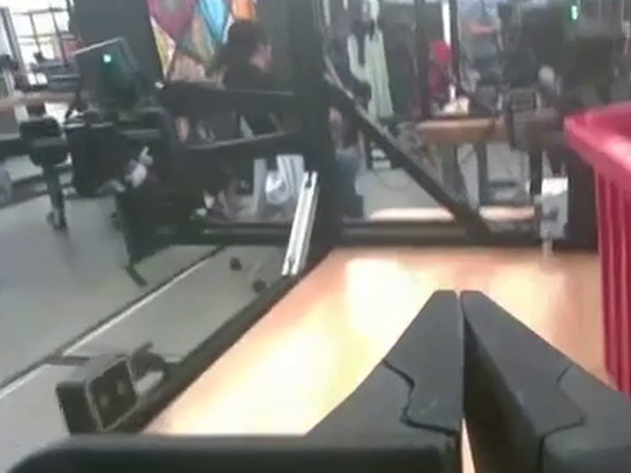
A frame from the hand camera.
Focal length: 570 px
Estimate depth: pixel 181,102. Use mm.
886 millimeters

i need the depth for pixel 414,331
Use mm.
82 millimeters

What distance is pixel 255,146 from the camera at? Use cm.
91.3 centimeters

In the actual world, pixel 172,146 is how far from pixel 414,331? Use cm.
86.2 centimeters

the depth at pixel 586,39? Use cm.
53.7 centimeters

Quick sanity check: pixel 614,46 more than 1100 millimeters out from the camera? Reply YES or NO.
NO

